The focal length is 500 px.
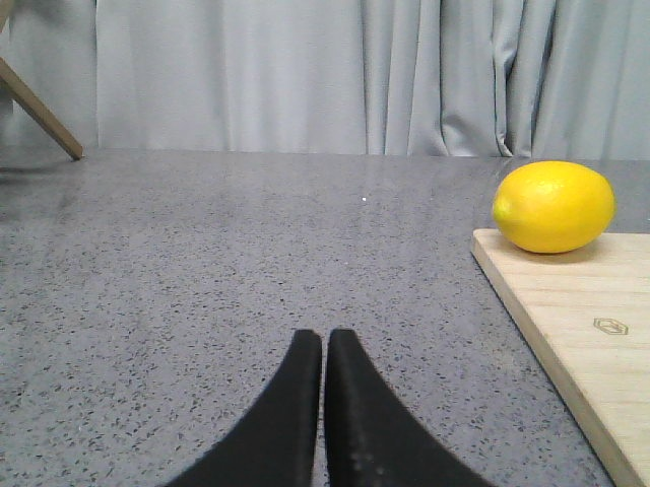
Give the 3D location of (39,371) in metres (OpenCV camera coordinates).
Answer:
(-0.145, 0.075, 0.256)

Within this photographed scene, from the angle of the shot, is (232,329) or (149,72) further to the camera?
(149,72)

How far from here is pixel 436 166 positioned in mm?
652

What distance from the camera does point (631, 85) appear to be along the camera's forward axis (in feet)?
2.314

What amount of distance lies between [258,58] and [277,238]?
13.45 inches

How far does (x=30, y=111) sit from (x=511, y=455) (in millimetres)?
561

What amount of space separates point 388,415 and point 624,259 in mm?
342

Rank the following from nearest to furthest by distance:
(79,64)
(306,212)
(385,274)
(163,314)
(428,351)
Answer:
(428,351) < (163,314) < (385,274) < (306,212) < (79,64)

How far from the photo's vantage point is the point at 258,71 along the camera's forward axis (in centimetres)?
67.4

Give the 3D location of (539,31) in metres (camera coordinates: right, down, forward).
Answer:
(0.270, -0.241, 0.638)

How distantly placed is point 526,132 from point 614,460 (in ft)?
1.866

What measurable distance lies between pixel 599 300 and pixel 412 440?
0.897 feet

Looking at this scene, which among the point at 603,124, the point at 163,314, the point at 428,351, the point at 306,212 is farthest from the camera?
the point at 603,124

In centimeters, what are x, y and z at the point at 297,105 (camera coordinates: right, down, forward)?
(-3.9, -16.2, 68.8)

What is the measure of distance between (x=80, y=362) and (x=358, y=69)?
521mm

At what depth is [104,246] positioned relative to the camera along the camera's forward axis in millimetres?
402

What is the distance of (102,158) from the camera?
25.64 inches

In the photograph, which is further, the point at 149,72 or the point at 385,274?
the point at 149,72

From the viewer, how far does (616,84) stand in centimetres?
70.1

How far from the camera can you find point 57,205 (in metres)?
0.487

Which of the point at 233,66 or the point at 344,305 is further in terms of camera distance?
the point at 233,66

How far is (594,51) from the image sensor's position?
0.681m

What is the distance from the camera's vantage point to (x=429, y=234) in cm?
43.6
